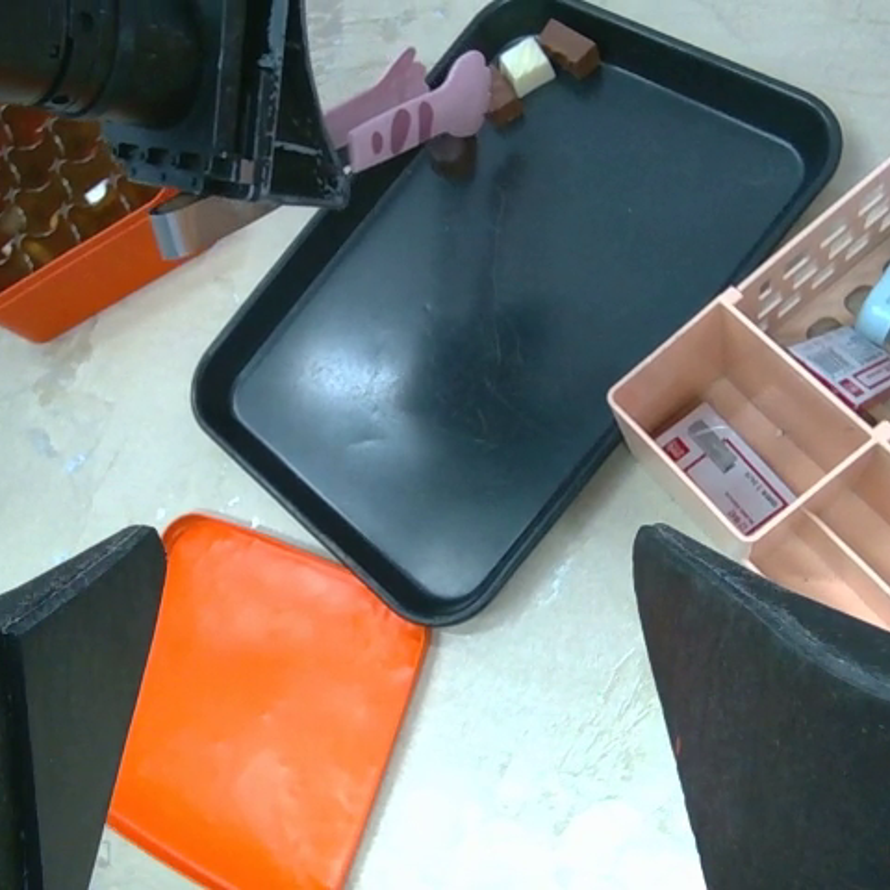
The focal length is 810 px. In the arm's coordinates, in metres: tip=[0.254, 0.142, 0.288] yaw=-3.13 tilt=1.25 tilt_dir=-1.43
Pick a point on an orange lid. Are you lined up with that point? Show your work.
Orange lid: at (282, 668)
Where the gripper would land, going straight down: (612, 659)
Offset right in the image ≈ -0.183 m
Offset up in the image ≈ 0.001 m
Image right, in the arm's axes = (cos(yaw), sin(yaw)) = (cos(-3.13), sin(-3.13)) = (-1.000, -0.012)
Image up, in the arm's axes = (-sin(yaw), cos(yaw)) = (0.012, -1.000)
Move = offset right × image right + offset up × image up = -0.183 × (-1.000, -0.012) + 0.001 × (0.012, -1.000) = (0.183, 0.001) m
Goal = tip + move = (0.254, 0.142) + (0.183, 0.001) = (0.437, 0.143) m
Length of the move = √(0.183² + 0.001²) = 0.183 m
Lined up (within 0.02 m)? 0.183 ≥ 0.02, so no
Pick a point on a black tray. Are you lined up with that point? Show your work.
Black tray: at (425, 351)
Where the gripper would land, going straight down: (612, 659)
Offset right in the image ≈ -0.093 m
Offset up in the image ≈ 0.181 m
Image right, in the arm's axes = (cos(yaw), sin(yaw)) = (cos(-3.13), sin(-3.13)) = (-1.000, -0.012)
Image up, in the arm's axes = (-sin(yaw), cos(yaw)) = (0.012, -1.000)
Move = offset right × image right + offset up × image up = -0.093 × (-1.000, -0.012) + 0.181 × (0.012, -1.000) = (0.095, -0.180) m
Goal = tip + move = (0.254, 0.142) + (0.095, -0.180) = (0.349, -0.038) m
Length of the move = √(0.095² + (-0.180)²) = 0.204 m
Lined up (within 0.02 m)? 0.204 ≥ 0.02, so no
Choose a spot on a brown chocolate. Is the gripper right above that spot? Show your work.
Brown chocolate: at (572, 50)
Where the gripper would land, going straight down: (612, 659)
Offset right in the image ≈ 0.010 m, ignoring height (the point only appears left of the landing spot because of the viewpoint)
Offset up in the image ≈ 0.346 m
Image right, in the arm's axes = (cos(yaw), sin(yaw)) = (cos(-3.13), sin(-3.13)) = (-1.000, -0.012)
Image up, in the arm's axes = (-sin(yaw), cos(yaw)) = (0.012, -1.000)
Move = offset right × image right + offset up × image up = 0.010 × (-1.000, -0.012) + 0.346 × (0.012, -1.000) = (-0.006, -0.346) m
Goal = tip + move = (0.254, 0.142) + (-0.006, -0.346) = (0.248, -0.204) m
Length of the move = √((-0.006)² + (-0.346)²) = 0.346 m
Lined up (within 0.02 m)? 0.346 ≥ 0.02, so no
